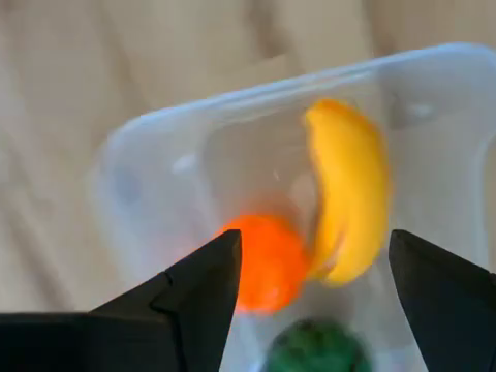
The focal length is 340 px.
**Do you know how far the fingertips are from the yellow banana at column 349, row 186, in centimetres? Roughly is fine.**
About 5 cm

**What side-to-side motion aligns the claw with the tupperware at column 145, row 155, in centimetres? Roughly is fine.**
9 cm to the left

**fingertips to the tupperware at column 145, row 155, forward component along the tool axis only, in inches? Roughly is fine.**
About 3 in

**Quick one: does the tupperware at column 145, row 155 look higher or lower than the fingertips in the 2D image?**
Higher

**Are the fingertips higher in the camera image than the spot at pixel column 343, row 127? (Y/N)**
N

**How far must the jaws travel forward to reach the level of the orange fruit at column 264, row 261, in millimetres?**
About 37 mm

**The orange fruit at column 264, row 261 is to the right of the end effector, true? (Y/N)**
N

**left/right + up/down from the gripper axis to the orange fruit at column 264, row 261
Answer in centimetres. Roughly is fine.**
2 cm to the left and 3 cm down

